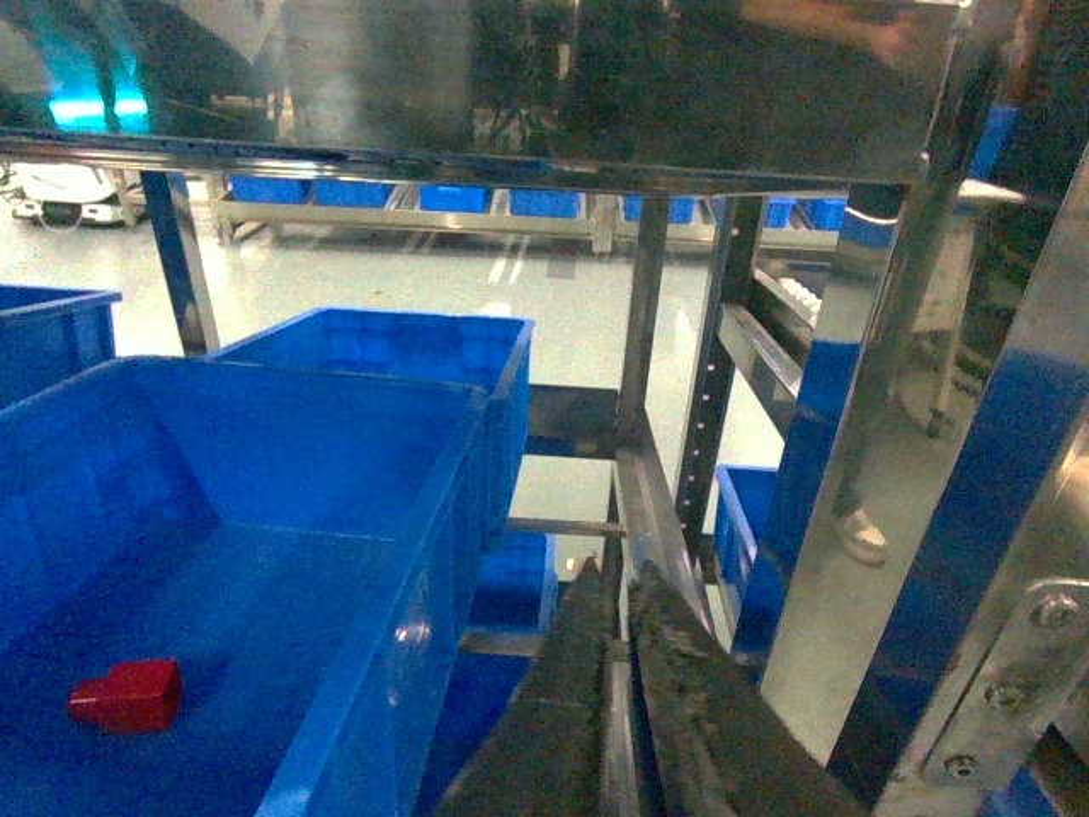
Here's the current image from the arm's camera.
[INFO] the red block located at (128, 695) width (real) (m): 0.04
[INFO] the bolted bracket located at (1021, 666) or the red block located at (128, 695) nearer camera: bolted bracket
